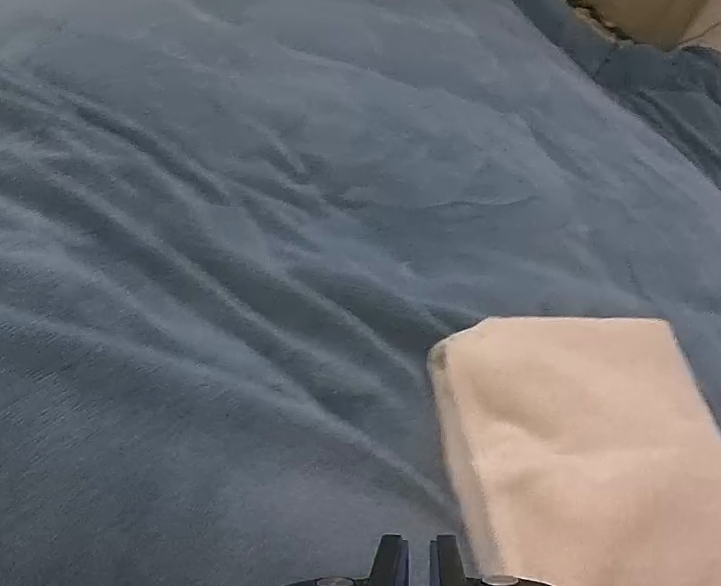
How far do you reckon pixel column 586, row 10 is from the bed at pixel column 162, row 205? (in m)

1.790 m

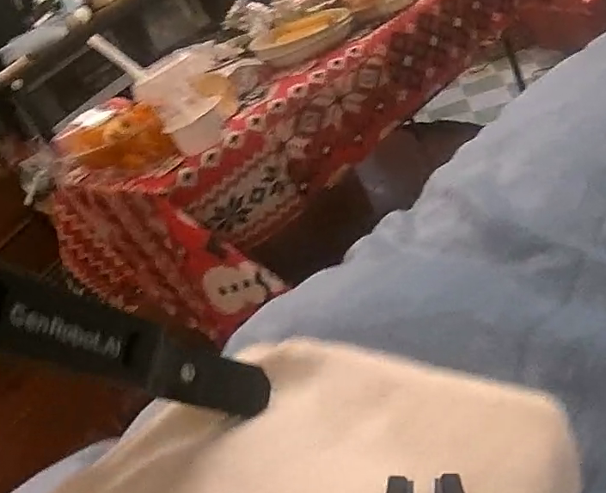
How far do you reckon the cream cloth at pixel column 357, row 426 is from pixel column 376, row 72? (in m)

0.883 m

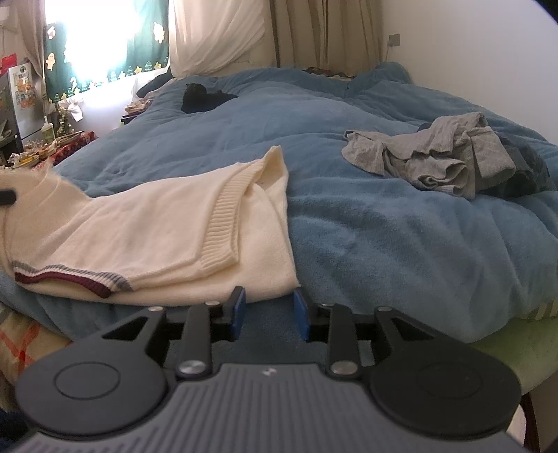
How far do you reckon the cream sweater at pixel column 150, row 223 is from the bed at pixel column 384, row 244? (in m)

0.215 m

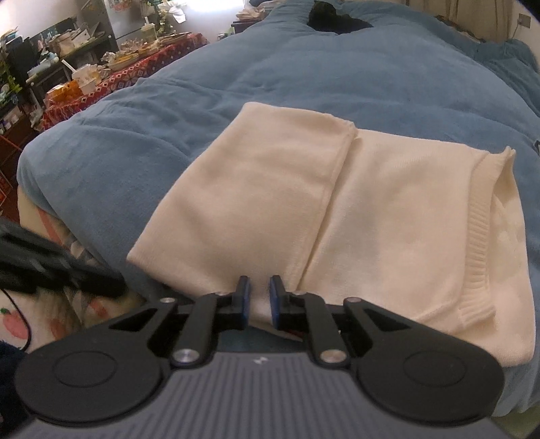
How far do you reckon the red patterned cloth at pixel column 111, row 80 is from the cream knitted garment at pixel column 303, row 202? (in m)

1.201 m

